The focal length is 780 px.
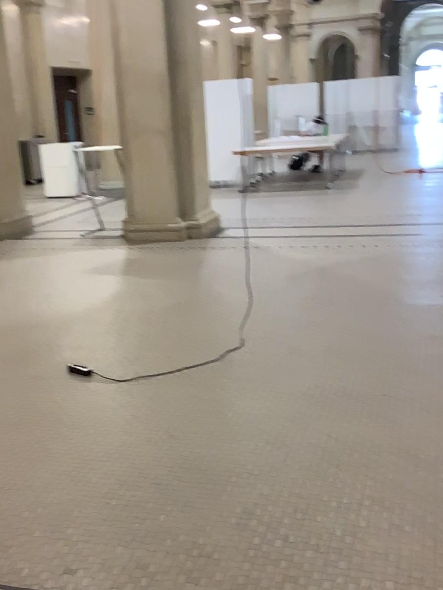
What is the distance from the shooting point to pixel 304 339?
16.4 feet

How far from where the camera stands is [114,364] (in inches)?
187

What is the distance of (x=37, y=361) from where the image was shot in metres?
4.86

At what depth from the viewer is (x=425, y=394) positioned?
4.06 m

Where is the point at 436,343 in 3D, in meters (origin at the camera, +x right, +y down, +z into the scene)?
(1.30, 0.30, 4.78)

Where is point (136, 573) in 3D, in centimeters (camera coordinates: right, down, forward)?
(-29, 95, 262)

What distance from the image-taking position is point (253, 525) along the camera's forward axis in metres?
2.90

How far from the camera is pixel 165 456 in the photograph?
3.51 m

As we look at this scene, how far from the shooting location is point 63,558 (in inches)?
107

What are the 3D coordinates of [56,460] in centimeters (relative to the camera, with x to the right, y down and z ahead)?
(-75, 76, 351)

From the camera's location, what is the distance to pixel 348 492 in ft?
10.2

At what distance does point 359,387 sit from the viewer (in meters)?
4.20
